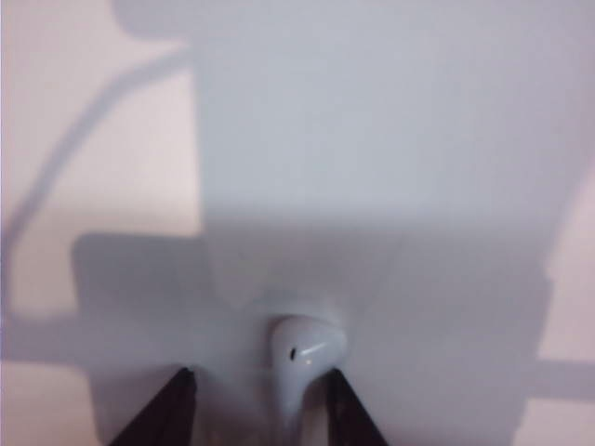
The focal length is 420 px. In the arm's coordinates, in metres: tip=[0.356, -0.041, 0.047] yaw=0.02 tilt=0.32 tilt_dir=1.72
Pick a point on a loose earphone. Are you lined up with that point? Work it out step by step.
Loose earphone: at (303, 359)
Spot straight below the gripper: (263, 386)
Offset right in the image ≈ 0.009 m
Offset up in the image ≈ 0.010 m
Image right, in the arm's axes = (cos(yaw), sin(yaw)) = (cos(0.02), sin(0.02)) = (1.000, 0.020)
Image up, in the arm's axes = (-sin(yaw), cos(yaw)) = (-0.020, 1.000)
Move = offset right * image right + offset up * image up = 0.009 * (1.000, 0.020) + 0.010 * (-0.020, 1.000) = (0.009, 0.010) m
Goal = tip + move = (0.356, -0.041) + (0.009, 0.010) = (0.365, -0.031) m
Length of the move = sqrt(0.009^2 + 0.010^2) = 0.013 m
Lined up (within 0.02 m)? 0.013 < 0.02, so yes
